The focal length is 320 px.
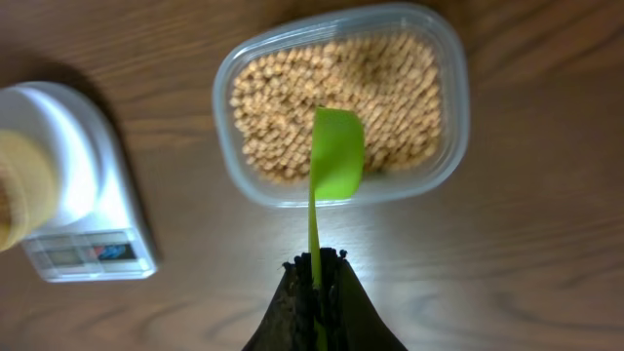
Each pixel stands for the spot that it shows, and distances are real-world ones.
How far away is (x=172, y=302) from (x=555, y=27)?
17.71 inches

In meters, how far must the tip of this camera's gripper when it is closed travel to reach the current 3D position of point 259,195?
0.138

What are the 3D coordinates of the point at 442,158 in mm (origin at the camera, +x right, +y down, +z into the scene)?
(84, -10, 199)

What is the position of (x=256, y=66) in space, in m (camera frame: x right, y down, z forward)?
(-0.035, -0.073, 0.215)

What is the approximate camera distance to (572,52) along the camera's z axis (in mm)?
226

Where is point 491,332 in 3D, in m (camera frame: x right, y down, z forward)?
(0.172, 0.150, 0.294)

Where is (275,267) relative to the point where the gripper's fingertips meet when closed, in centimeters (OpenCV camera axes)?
(-3.5, 6.2, 23.3)

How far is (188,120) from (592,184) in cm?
34.9

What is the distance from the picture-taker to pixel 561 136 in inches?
9.47

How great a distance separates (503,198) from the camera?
0.261 metres

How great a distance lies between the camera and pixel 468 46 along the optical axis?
23.9 cm

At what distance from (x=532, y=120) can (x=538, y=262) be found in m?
0.123

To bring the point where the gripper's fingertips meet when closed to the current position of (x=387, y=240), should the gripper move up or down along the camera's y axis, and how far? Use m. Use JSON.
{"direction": "down", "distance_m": 0.027}

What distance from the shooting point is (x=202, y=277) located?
1.155ft

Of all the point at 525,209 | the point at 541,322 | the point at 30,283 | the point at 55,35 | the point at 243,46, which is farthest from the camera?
the point at 30,283

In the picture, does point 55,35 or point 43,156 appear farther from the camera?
point 55,35

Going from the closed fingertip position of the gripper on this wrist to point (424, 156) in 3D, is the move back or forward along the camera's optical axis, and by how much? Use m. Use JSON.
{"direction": "forward", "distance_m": 0.123}

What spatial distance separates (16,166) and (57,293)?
232mm

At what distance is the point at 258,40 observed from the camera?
20.2cm

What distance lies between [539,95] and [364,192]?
157mm

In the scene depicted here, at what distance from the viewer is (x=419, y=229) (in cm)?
28.4

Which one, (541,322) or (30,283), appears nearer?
(541,322)

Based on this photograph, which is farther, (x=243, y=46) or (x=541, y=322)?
(x=541, y=322)

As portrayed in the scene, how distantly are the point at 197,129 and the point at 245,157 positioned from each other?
103 millimetres

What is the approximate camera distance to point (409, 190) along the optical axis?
0.667 ft

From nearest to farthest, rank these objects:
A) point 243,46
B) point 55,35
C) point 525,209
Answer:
1. point 243,46
2. point 525,209
3. point 55,35

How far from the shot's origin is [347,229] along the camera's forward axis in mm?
300
